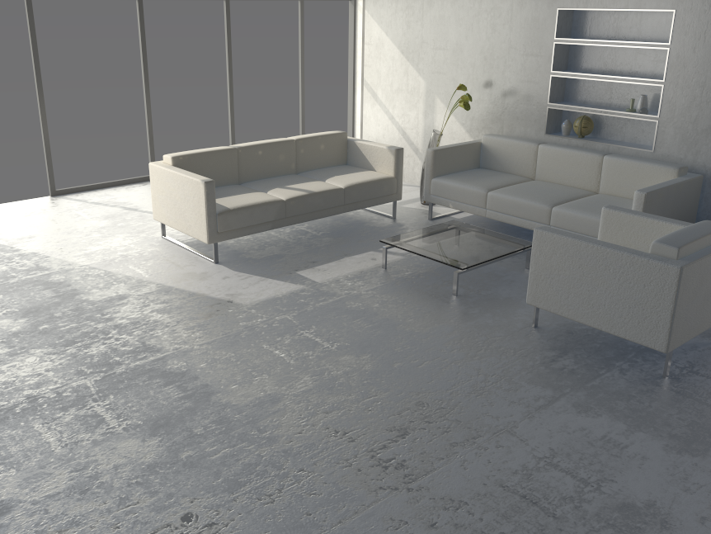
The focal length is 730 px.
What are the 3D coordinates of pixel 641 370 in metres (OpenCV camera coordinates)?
(1.42, 0.52, 3.69)

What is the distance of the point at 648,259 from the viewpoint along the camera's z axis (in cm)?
348

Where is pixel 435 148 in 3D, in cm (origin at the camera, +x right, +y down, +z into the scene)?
(65, -97, 599)

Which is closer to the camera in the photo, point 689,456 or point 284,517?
point 284,517

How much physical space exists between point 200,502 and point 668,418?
80.6 inches

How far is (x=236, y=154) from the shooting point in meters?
5.62

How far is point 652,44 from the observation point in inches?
207

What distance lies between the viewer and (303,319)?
419 centimetres

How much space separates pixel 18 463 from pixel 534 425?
2132 millimetres

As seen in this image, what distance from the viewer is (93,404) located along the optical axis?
10.7 feet

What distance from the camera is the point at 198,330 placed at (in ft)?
13.2

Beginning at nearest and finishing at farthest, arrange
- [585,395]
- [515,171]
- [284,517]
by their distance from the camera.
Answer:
1. [284,517]
2. [585,395]
3. [515,171]

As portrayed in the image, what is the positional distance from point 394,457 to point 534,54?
13.6 ft

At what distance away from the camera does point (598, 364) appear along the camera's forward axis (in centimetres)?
374

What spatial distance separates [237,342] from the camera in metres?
3.90

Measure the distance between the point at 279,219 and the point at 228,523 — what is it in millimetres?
3029

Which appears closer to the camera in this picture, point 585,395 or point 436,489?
point 436,489

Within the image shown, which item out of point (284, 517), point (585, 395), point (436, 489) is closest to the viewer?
point (284, 517)

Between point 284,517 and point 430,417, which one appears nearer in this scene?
point 284,517

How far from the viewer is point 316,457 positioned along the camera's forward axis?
9.63 feet

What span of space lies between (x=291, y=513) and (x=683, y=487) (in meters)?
1.48

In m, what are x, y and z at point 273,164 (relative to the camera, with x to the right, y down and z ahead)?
(-0.66, -0.82, 5.87)

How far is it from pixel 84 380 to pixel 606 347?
267 cm
